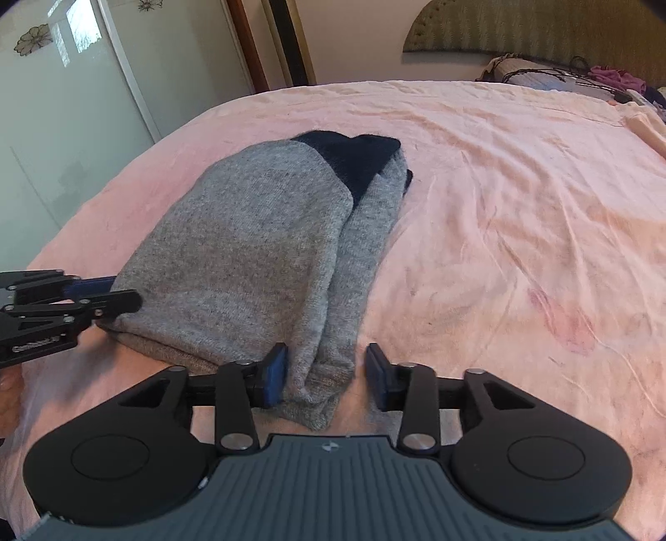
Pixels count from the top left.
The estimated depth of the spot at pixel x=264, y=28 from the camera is 107.5 cm.
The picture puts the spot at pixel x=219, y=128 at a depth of 52.4 cm.
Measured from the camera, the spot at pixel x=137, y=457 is 4.3 cm away.
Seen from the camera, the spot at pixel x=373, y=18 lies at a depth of 95.9 cm.
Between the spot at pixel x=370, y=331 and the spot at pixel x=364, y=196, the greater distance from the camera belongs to the spot at pixel x=364, y=196.
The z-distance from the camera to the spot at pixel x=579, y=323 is 13.7 cm.
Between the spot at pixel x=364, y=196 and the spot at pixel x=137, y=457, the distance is 20.1 cm.
